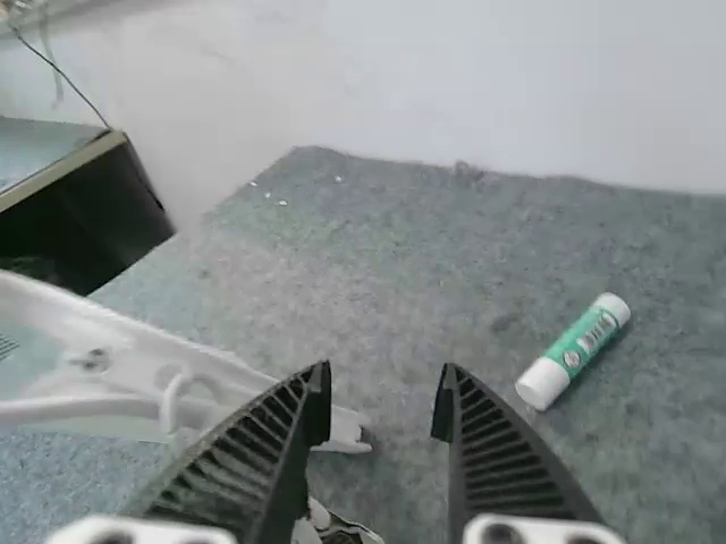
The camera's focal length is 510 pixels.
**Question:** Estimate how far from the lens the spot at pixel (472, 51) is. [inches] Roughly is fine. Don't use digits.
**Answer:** Nineteen inches.

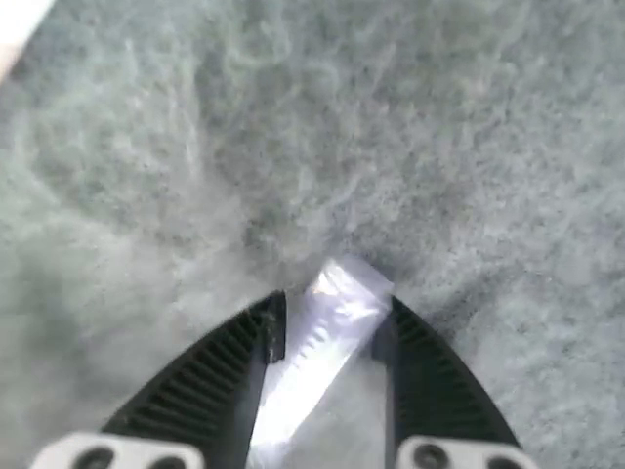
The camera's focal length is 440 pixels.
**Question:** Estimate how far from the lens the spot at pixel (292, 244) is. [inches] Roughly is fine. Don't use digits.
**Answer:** Four inches.

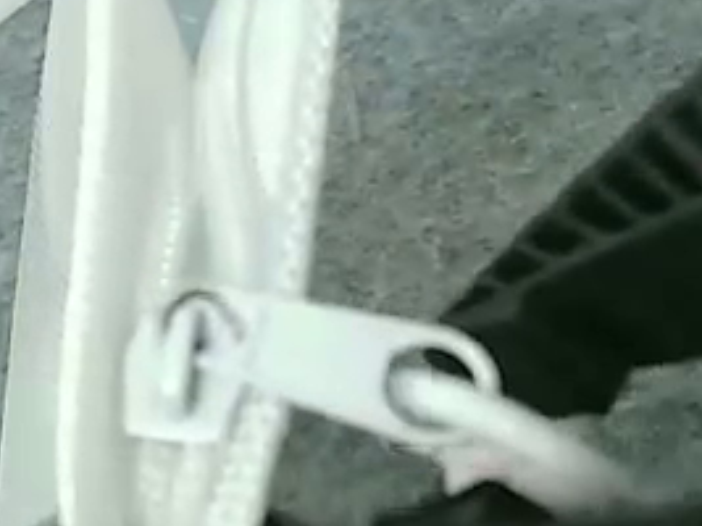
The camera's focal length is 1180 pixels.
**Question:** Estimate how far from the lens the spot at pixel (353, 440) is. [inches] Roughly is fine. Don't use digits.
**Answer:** Ten inches.

